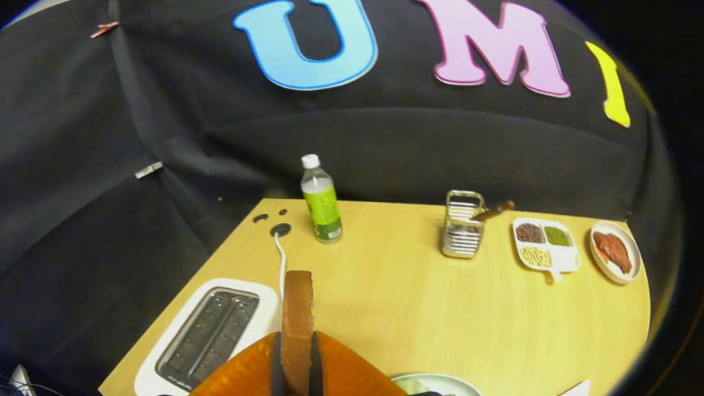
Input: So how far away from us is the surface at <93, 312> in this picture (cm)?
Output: 41.0
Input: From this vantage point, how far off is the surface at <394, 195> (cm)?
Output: 71.2
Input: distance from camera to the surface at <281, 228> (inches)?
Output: 25.5
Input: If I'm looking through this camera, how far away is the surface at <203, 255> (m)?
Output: 0.867
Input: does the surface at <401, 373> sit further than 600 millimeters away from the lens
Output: No.
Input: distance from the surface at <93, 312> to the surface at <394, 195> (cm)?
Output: 97.4
